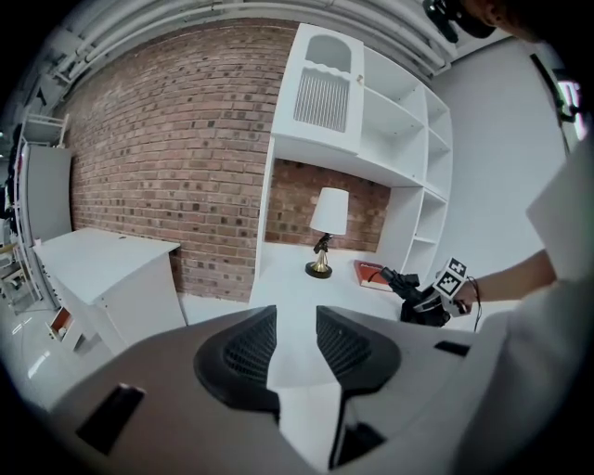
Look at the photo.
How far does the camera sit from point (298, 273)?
62.0 centimetres
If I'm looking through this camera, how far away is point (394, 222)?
70.5 centimetres
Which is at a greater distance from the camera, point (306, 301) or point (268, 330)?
point (306, 301)
